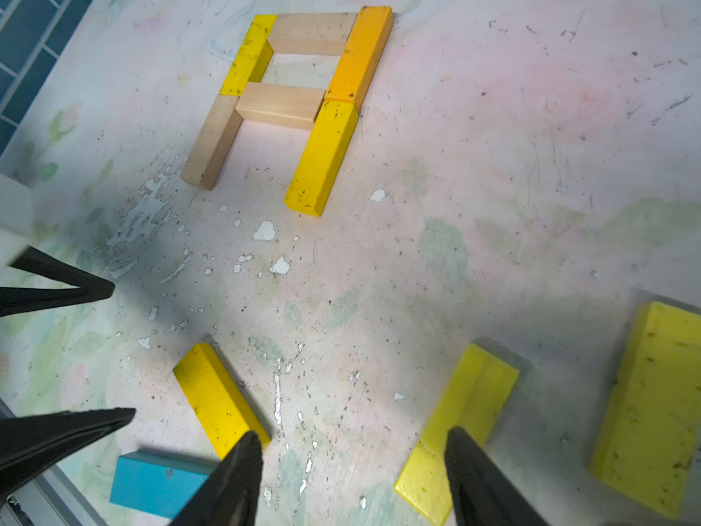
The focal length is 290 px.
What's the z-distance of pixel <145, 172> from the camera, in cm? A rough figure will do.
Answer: approximately 32 centimetres
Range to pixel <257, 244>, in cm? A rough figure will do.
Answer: approximately 25 centimetres
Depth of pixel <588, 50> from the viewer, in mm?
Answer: approximately 219 millimetres
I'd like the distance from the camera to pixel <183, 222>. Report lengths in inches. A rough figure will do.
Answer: approximately 11 inches
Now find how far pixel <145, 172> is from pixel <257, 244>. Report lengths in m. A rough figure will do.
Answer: approximately 0.18 metres
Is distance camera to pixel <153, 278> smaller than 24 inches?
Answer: yes
